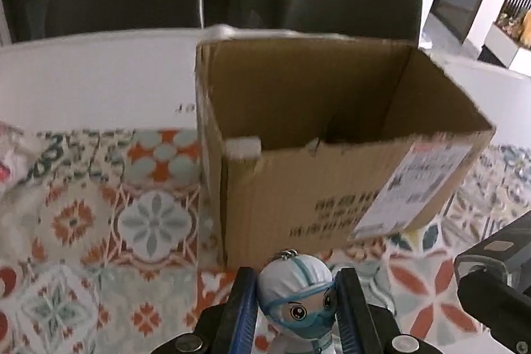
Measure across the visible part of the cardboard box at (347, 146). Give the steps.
Real span ≈ 20.1 cm
Edges: (336, 38), (357, 239)
Span in pixels = sqrt((357 - 336)^2 + (239 - 38)^2) = 202 px
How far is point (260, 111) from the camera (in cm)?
36.7
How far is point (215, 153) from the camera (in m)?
0.23
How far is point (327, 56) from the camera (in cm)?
33.7
